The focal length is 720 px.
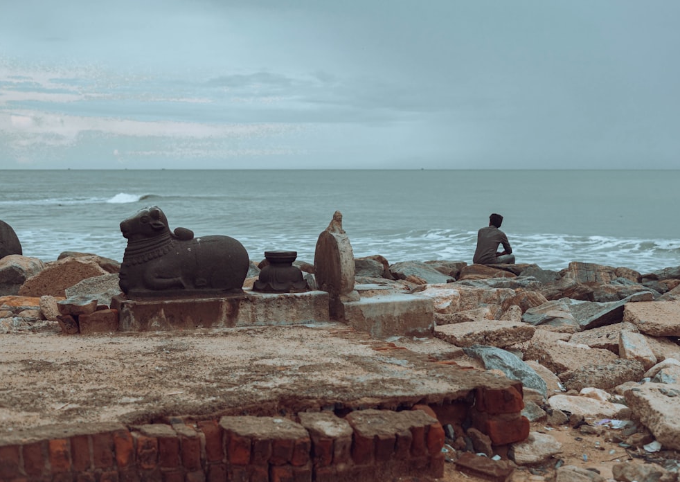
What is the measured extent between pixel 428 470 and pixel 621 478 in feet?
3.47

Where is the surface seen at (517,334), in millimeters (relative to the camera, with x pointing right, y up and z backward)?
(1575, -832, -6379)

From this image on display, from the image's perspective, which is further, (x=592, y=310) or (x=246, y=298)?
(x=592, y=310)

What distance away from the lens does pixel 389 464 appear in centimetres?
379

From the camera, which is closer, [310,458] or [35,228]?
[310,458]

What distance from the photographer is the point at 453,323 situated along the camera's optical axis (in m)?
6.98

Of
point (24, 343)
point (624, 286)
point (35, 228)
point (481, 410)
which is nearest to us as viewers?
point (481, 410)

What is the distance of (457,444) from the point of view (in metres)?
4.28

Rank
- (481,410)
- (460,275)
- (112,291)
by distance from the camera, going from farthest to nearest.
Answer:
(460,275) → (112,291) → (481,410)

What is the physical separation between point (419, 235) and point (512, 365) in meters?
20.9

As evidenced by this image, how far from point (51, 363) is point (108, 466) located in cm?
152

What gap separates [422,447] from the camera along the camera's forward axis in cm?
383

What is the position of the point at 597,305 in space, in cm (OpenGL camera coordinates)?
(296, -74, -827)

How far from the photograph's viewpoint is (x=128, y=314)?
574 cm

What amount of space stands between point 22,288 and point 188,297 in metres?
4.43

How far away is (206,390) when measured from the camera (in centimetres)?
414

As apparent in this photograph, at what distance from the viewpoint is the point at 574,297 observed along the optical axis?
9.58 meters

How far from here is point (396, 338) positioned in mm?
6410

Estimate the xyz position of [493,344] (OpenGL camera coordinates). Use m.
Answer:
(1.35, -0.91, -6.31)

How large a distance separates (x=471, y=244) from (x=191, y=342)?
750 inches

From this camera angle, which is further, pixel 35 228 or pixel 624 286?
pixel 35 228

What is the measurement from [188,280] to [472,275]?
711 centimetres

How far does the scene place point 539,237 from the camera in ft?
86.2
